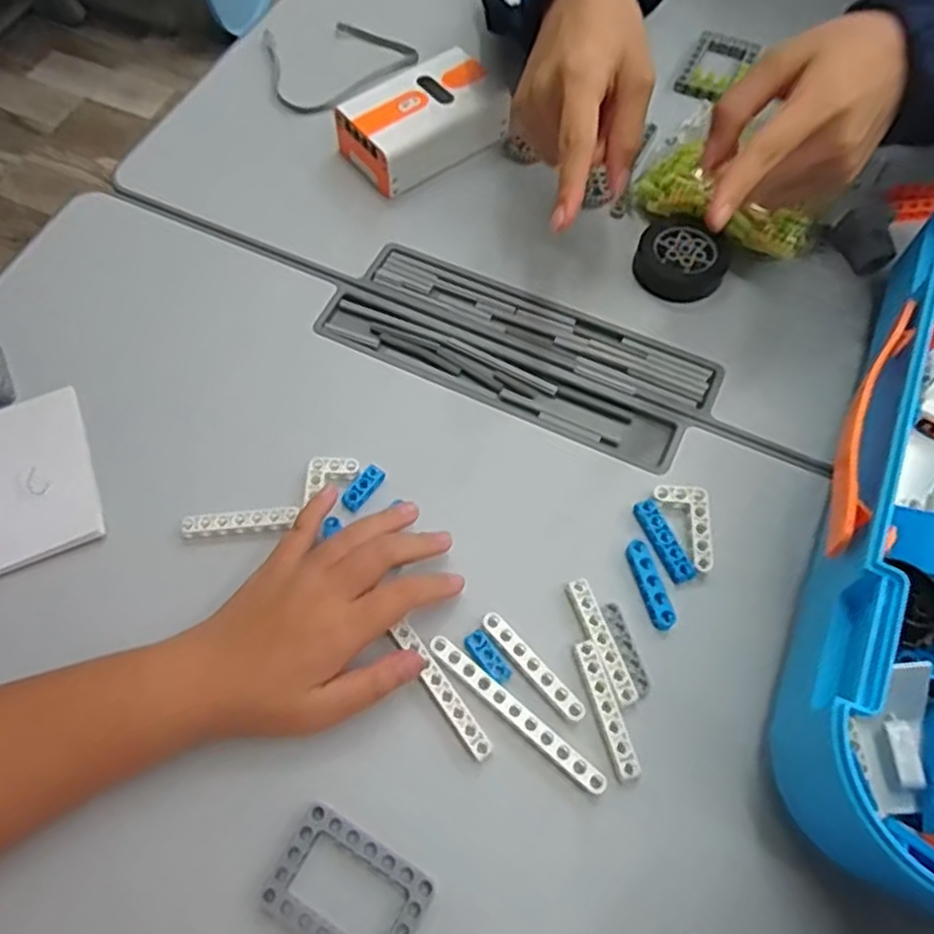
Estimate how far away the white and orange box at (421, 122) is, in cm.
55.5
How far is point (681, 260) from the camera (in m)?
0.49
